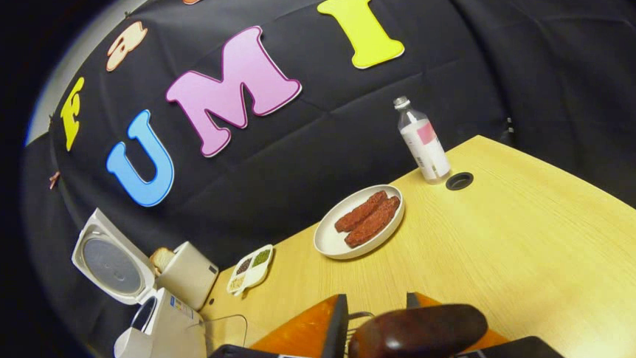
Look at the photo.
How far is the white toaster at (186, 273) from where the picture was taken?
Answer:
580 millimeters.
Pick the nearer of the spot at pixel (396, 63) and the wooden table at (562, 267).
Answer:
The wooden table at (562, 267).
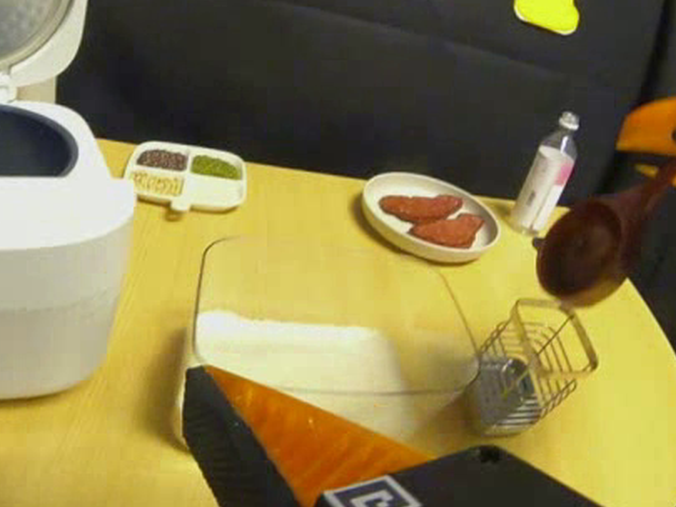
How far is the spot at pixel (316, 237) from where the picture was taken?
Answer:
651 millimeters.
Pick the nearer of the spot at pixel (249, 476) and the rice tub at (329, 341).
Answer:
The spot at pixel (249, 476).
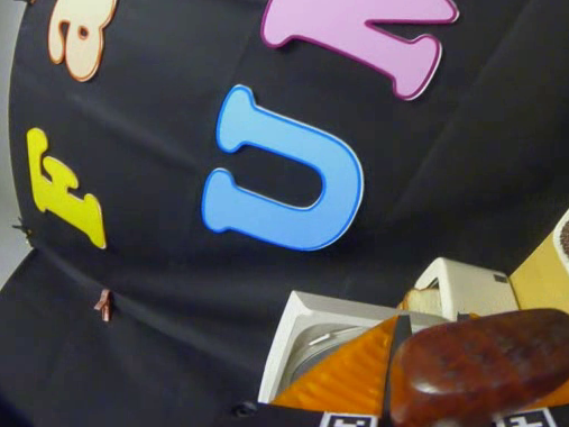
How far is the spoon handle at (485, 373) from where the picture was taken?
Answer:
58 millimeters.
Pick the nearer of the spot at pixel (230, 191) and the spot at pixel (209, 392).
Answer:
The spot at pixel (230, 191).
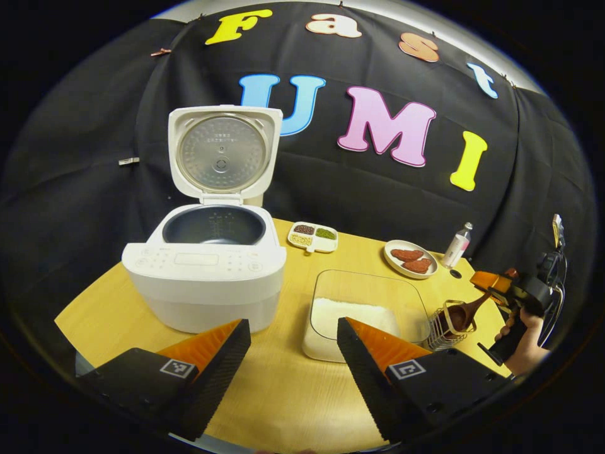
How far is the spot at pixel (334, 103) from where the picture was taken?
Answer:
591 millimeters.
Pick the nearer of the small bottle at (458, 244) and the spot at pixel (266, 233).
Answer:
The spot at pixel (266, 233).
